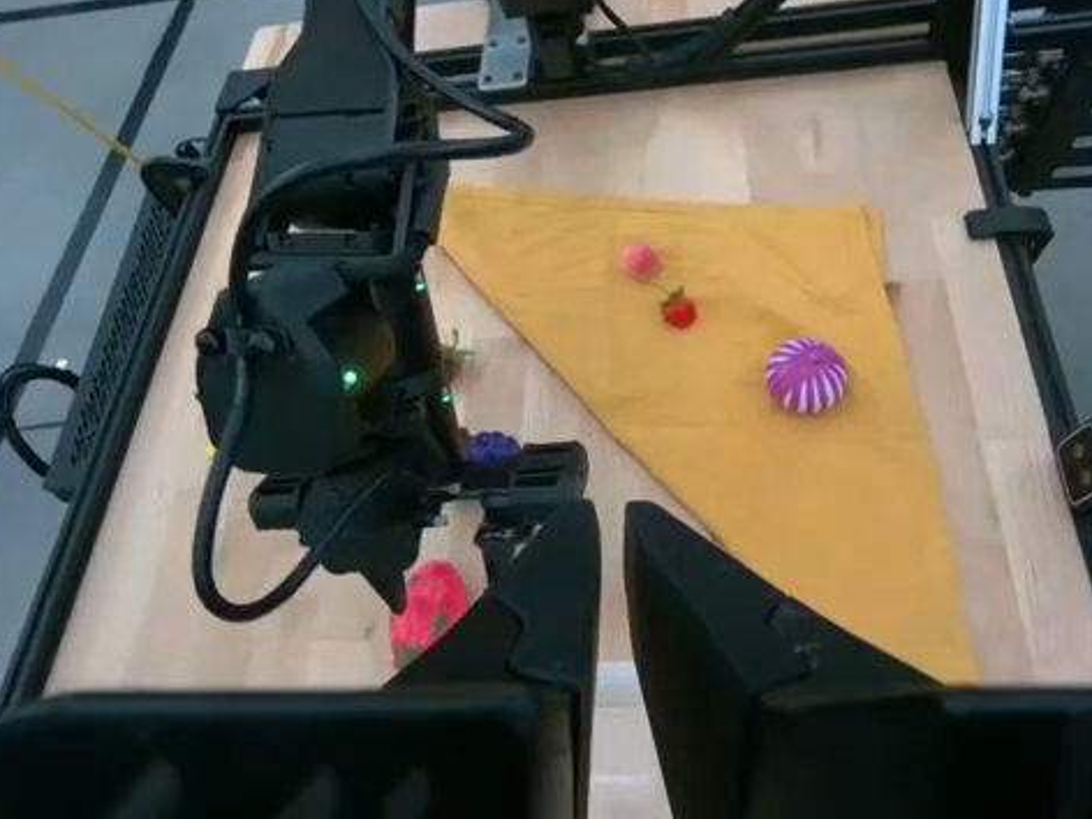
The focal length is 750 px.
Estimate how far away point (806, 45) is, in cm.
71.1
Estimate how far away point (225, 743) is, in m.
0.04
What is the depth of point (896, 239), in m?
0.61
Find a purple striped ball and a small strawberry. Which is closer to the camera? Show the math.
Purple striped ball: at (808, 366), depth ≈ 51.9 cm
Small strawberry: at (681, 311), depth ≈ 58.8 cm
Compare the depths: 51.9 < 58.8
Closer to the camera: purple striped ball
